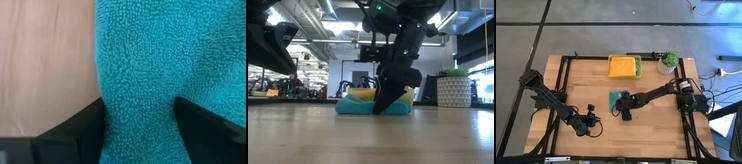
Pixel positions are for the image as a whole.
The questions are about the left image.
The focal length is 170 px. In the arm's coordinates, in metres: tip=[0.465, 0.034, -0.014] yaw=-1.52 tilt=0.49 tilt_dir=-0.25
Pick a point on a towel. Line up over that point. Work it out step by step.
Towel: pixel (177, 54)
Where the gripper would land: (141, 108)
Offset right in the image ≈ 0.018 m
Offset up in the image ≈ 0.032 m
Image right, in the arm's axes = (cos(yaw), sin(yaw)) = (cos(-1.52), sin(-1.52)) = (0.051, -0.999)
Image up, in the arm's axes = (-sin(yaw), cos(yaw)) = (0.999, 0.051)
Move = offset right × image right + offset up × image up = 0.018 × (0.051, -0.999) + 0.032 × (0.999, 0.051) = (0.033, -0.016) m
New position = tip + move = (0.465, 0.034) + (0.033, -0.016) = (0.498, 0.018) m
Length of the move = √(0.033² + (-0.016)²) = 0.037 m
Already lined up (within 0.02 m)? 0.037 ≥ 0.02, so no
